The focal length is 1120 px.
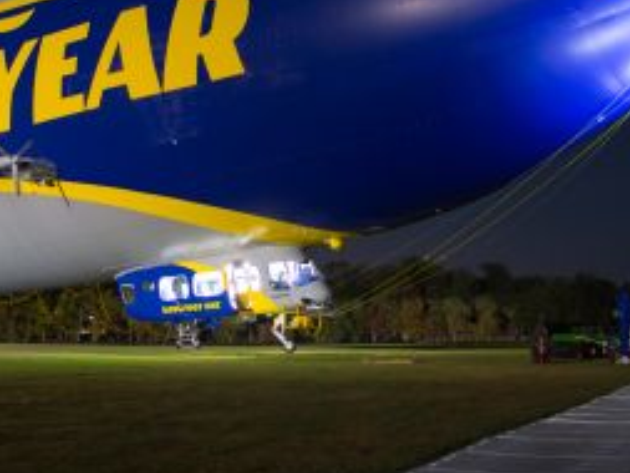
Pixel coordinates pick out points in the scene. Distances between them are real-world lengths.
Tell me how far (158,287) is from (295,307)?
302 cm

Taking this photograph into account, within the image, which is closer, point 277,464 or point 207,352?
point 277,464

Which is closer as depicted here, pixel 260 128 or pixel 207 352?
pixel 260 128

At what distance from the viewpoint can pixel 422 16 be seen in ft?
58.7

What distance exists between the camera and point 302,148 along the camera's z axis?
19603 mm

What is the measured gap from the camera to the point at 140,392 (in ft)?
66.2

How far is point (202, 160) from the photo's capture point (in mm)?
20230

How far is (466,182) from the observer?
2058 centimetres

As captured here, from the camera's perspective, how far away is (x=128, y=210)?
70.5 ft

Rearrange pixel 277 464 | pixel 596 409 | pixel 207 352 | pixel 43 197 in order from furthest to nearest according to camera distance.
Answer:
pixel 207 352 → pixel 43 197 → pixel 596 409 → pixel 277 464

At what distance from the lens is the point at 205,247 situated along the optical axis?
23.0 meters

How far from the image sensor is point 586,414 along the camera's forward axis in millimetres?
17579

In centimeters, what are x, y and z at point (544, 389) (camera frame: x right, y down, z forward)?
(450, 300, 2326)

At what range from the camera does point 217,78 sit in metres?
19.2

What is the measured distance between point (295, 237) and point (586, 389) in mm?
6680

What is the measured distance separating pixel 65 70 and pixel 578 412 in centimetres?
1102

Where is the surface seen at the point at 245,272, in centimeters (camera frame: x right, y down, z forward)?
(-148, 75, 2372)

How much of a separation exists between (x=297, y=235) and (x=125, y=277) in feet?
15.5

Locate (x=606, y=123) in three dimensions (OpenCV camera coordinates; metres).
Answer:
(5.18, -2.06, 20.64)

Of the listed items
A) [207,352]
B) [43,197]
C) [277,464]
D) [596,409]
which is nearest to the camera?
[277,464]

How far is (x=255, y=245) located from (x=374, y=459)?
1200 cm

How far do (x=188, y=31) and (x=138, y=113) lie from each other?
6.05 ft

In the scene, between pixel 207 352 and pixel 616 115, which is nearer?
pixel 616 115
